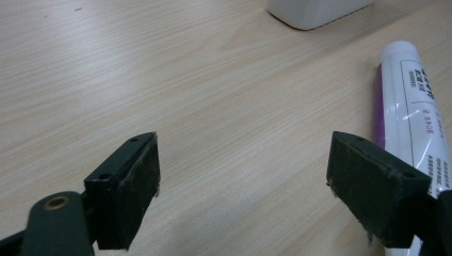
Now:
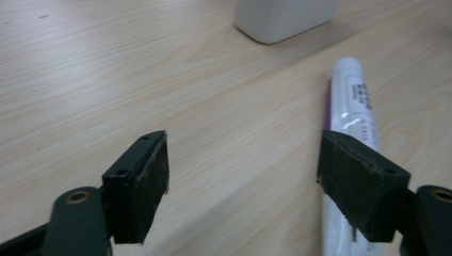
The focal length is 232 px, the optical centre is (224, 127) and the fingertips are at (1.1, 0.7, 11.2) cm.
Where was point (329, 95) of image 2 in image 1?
[381, 83]
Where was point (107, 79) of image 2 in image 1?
[140, 69]
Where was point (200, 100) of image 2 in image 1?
[236, 90]
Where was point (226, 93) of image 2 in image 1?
[263, 82]
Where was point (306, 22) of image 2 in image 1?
[349, 5]
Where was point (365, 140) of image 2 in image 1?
[430, 133]
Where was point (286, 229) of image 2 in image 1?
[336, 230]
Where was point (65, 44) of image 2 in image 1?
[99, 35]
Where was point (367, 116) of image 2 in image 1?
[430, 106]
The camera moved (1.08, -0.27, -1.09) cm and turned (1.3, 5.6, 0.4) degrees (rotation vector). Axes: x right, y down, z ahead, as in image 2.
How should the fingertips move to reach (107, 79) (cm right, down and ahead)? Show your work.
Match in image 1: (140, 69)
Lens distortion: small
Without the rotation = (140, 69) rotated by (-1.3, -5.6, -0.4) degrees = (113, 73)
Parallax in x = 113 − 107 = 6 px, too small to triangulate
Estimated depth ≈ 19.7 cm
Right of the camera ≈ -10.1 cm
Down from the camera ≈ -4.1 cm
From the fingertips = (right, down, depth) − fingertips = (-10.1, -4.1, 19.7) − (1.1, 0.7, 11.2) = (-11.2, -4.8, 8.5) cm
Between the fingers? no
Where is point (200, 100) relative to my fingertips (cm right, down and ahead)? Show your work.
Match in image 1: (236, 90)
Lens distortion: small
Without the rotation = (236, 90) rotated by (-1.3, -5.6, -0.4) degrees = (213, 95)
Parallax in x = 213 − 200 = 13 px
Pixels from centre = 213 − 224 = -11 px
Depth = (focal length × move right − pixels from centre × move ahead) / parallax = (232 × 1.08 − (-11) × (-1.09)) / 13 = (250.56 − 11.99) / 13 = 238.57 / 13 = 18.4 cm
Right of the camera = (x − centre x) × depth / focal length = (200 − 224) × 18.4 / 232 = -1.9 cm
Down from the camera = (y − centre y) × depth / focal length = (100 − 127) × 18.4 / 232 = -2.1 cm
From the fingertips = (right, down, depth) − fingertips = (-1.9, -2.1, 18.4) − (1.1, 0.7, 11.2) = (-3.0, -2.8, 7.2) cm
Between the fingers? no
